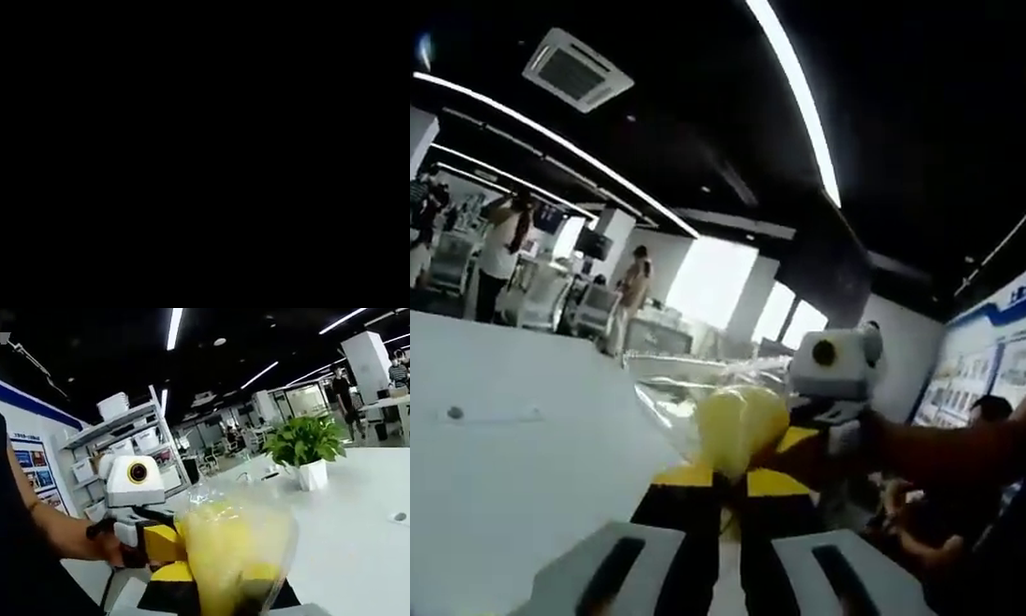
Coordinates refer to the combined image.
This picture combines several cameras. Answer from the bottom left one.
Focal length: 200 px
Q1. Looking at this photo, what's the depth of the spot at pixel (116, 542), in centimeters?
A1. About 23.2 cm.

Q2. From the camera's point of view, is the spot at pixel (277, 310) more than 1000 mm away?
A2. yes

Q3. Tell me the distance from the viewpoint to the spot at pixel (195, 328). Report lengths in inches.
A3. It's 101.0 in away.

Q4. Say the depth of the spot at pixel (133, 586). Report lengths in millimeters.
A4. The camera is 356 mm from the spot at pixel (133, 586).

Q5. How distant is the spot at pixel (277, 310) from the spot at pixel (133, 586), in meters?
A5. 3.705 m

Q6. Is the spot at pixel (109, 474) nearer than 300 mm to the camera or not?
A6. yes

